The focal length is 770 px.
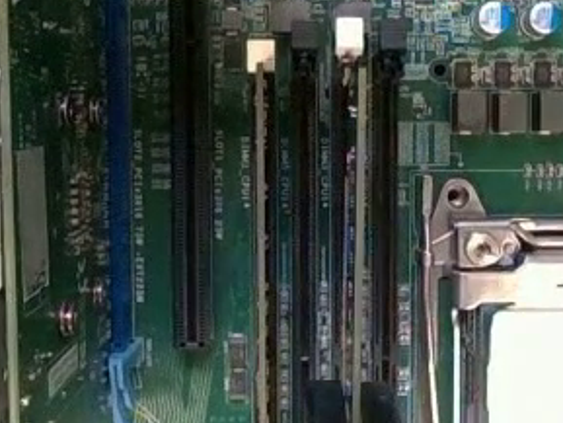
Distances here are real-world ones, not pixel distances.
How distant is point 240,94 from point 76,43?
0.047m

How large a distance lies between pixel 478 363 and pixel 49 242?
0.363ft

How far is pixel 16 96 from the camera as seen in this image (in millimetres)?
127

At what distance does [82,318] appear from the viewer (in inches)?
6.51

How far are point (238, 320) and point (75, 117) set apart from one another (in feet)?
0.234

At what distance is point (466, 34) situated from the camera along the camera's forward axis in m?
0.192

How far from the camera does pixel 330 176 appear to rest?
19.3cm

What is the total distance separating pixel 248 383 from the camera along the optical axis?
20.2 cm

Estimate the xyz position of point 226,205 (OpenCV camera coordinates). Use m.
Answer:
(-0.014, -0.002, 0.196)

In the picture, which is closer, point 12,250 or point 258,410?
point 12,250

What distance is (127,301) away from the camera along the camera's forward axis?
19.6cm

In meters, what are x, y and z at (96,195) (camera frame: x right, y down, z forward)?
(-0.042, -0.004, 0.175)

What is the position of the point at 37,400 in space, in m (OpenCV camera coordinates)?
(-0.043, 0.033, 0.138)

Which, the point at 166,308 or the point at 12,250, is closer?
the point at 12,250

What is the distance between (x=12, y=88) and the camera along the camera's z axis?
12.5 cm

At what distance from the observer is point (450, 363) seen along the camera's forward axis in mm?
197

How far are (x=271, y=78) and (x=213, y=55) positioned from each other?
2.2cm

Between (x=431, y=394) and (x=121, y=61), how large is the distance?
11.5 cm

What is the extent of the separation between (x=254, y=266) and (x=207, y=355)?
27mm

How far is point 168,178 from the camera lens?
0.641ft
